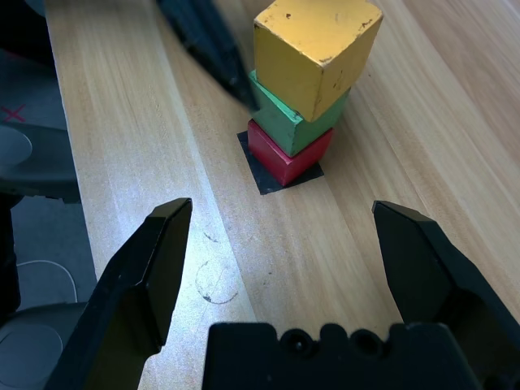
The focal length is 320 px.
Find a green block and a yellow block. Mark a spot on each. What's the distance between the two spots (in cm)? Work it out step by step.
Green block: at (286, 126), depth ≈ 16.4 cm
Yellow block: at (313, 44), depth ≈ 12.6 cm
Difference in the image plane ≈ 2.5 cm
Depth difference = 16.4 - 12.6 = 3.8 cm
Straight-line distance = √(difference in the image plane² + depth difference²) = √(2.5² + 3.8²) = 4.5 cm
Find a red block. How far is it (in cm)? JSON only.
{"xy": [286, 168], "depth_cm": 19.6}
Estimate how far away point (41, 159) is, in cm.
36.2
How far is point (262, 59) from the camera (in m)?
0.147
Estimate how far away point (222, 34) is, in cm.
13.9
